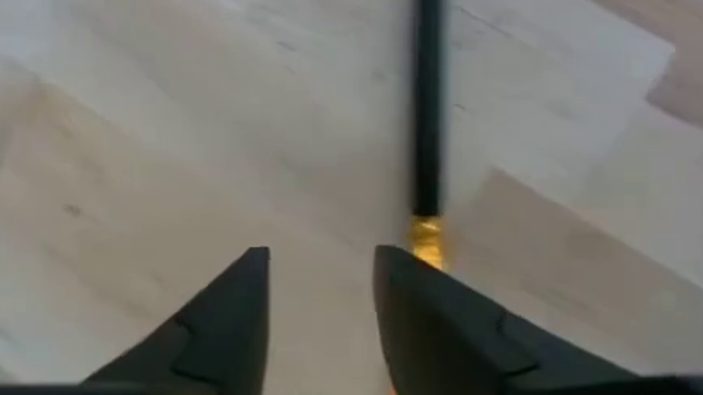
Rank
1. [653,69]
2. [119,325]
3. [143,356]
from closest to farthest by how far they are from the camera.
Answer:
1. [143,356]
2. [653,69]
3. [119,325]

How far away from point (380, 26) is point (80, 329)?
0.411ft

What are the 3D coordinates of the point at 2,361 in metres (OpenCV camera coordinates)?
(-0.114, 0.054, 0.159)

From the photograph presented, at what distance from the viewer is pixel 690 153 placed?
133 millimetres

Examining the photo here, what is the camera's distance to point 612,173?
13.5 cm

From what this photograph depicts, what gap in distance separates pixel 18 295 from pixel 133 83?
7.8 centimetres

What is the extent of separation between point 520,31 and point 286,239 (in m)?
0.08

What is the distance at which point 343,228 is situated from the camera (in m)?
0.14

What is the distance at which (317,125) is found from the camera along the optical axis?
13.9cm

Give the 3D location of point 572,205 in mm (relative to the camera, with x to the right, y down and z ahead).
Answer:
(53, 2, 137)

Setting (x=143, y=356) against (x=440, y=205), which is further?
(x=440, y=205)

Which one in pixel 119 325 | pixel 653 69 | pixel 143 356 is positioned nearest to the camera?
pixel 143 356

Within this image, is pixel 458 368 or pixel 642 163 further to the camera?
pixel 642 163

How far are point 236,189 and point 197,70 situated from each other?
34mm

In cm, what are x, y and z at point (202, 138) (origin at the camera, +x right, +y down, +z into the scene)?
(-4.2, -1.6, 14.2)

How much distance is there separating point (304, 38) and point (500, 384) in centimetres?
9.9

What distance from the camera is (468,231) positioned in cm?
14.0

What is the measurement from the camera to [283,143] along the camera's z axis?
14.1cm

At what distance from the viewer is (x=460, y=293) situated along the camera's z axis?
3.42 inches

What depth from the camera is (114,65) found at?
14.1 cm

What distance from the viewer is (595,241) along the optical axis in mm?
138

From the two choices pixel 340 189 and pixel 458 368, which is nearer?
pixel 458 368

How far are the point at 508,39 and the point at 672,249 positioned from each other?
64 mm
